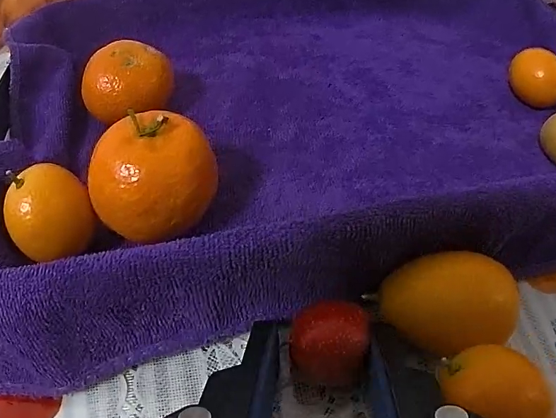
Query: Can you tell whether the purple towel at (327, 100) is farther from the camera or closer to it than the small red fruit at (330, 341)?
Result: Farther
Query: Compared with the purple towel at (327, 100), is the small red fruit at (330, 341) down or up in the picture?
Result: Down
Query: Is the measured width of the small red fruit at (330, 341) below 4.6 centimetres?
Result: Yes
